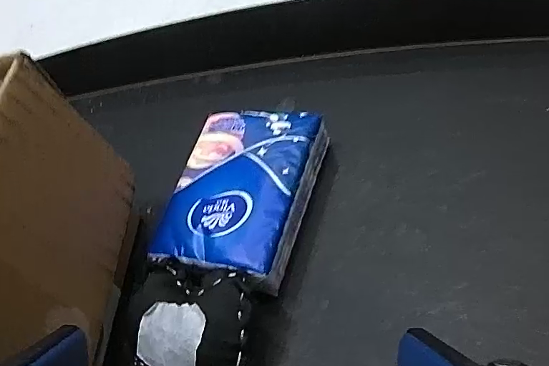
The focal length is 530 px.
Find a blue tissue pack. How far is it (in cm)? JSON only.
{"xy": [235, 211], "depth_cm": 17.6}
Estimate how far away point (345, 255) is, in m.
0.175
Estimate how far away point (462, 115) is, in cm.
18.8
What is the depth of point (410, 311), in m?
0.156
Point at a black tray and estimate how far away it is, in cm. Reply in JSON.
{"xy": [545, 182], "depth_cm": 16.0}
